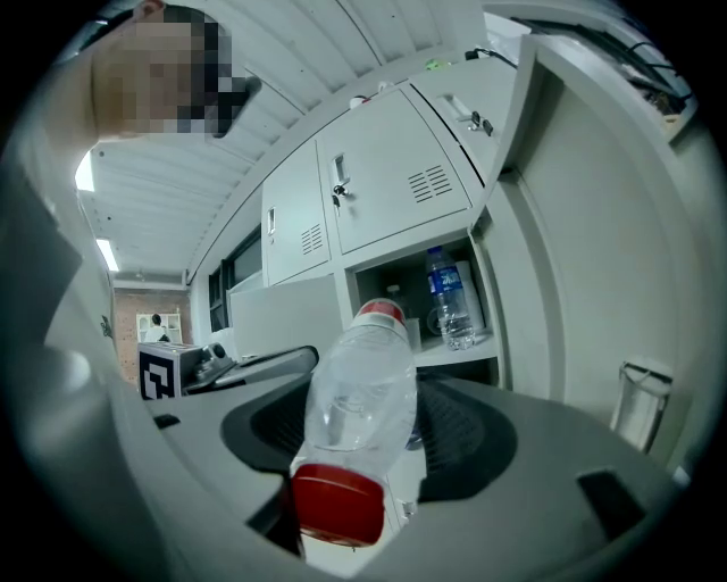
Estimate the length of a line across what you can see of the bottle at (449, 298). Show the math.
Physical size ≈ 6.0 cm
Edges: (435, 302), (464, 294)
Apparent size = sqrt((464 - 435)^2 + (302 - 294)^2) = 30 px
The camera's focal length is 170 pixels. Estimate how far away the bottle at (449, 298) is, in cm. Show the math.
Distance from the camera = focal length * physical size / apparent size = 170 * 6.0 / 30 = 34.0 cm
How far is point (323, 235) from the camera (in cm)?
38.9
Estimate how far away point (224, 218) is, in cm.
181.3
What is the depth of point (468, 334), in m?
0.30
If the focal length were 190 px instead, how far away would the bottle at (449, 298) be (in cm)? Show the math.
Distance from the camera = focal length * physical size / apparent size = 190 * 6.0 / 30 = 38.0 cm
